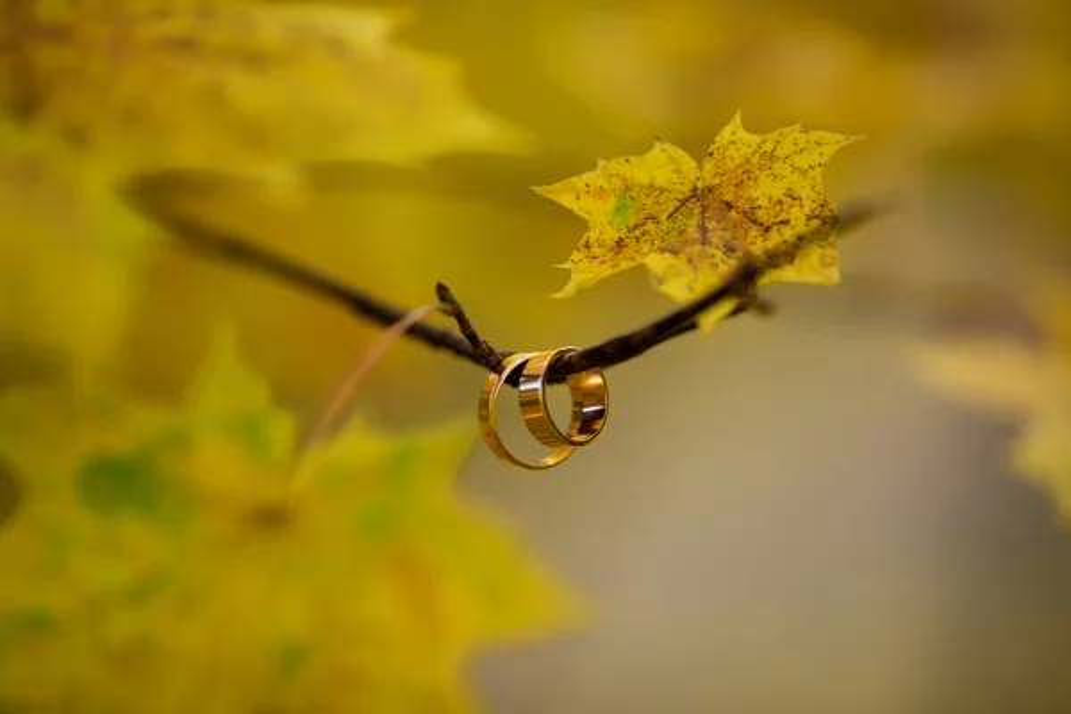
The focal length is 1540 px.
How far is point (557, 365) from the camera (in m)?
0.280
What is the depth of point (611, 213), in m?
0.295
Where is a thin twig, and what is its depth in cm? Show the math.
Position in the image: (470, 338)
Edge pixels: (138, 204), (882, 209)
Size in the image = √((882 - 138)² + (209 - 204)²) = 744 px
Real size ≈ 14.0 cm
Depth = focal length × real size / size in the image = 1540 × 14.0 / 744 = 29.0 cm
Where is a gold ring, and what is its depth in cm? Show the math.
Position in the image: (493, 418)
Edge pixels: (489, 373), (536, 470)
Size in the image = √((536 - 489)² + (470 - 373)²) = 108 px
Real size ≈ 2.0 cm
Depth = focal length × real size / size in the image = 1540 × 2.0 / 108 = 28.5 cm
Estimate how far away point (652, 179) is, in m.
0.295
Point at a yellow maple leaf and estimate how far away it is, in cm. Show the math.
Position in the image: (704, 213)
Edge pixels: (561, 266), (821, 195)
Size in the image = √((821 - 561)² + (266 - 195)²) = 270 px
Real size ≈ 5.0 cm
Depth = focal length × real size / size in the image = 1540 × 5.0 / 270 = 28.5 cm
